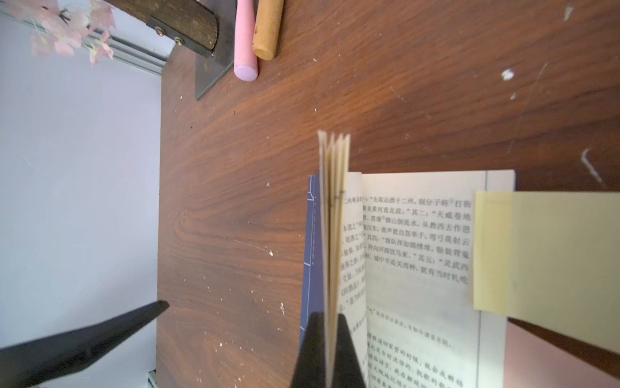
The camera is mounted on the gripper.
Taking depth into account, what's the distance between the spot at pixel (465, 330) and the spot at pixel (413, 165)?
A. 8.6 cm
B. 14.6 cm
A.
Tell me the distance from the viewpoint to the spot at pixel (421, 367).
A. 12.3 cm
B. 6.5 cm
A.
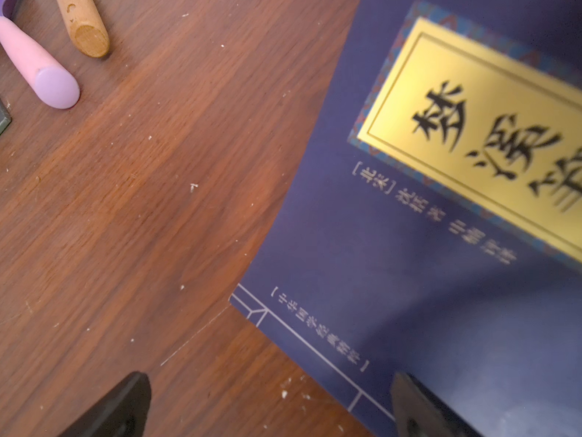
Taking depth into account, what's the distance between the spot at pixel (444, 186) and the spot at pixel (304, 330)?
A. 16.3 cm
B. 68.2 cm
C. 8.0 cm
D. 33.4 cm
C.
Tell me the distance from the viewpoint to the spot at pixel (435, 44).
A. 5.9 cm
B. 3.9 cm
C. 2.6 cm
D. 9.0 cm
D.
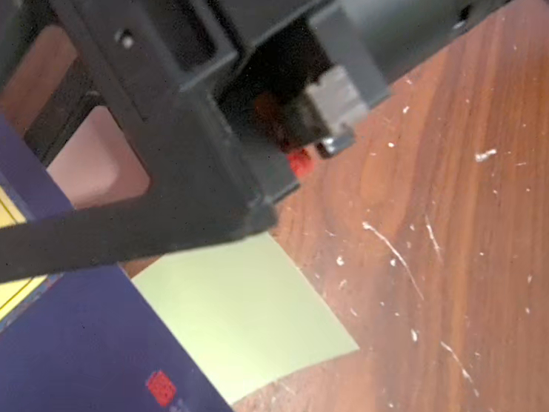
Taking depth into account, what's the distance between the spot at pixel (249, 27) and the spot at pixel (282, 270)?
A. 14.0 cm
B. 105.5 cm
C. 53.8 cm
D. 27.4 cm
A.
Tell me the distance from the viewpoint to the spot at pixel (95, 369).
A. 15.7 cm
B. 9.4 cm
A.
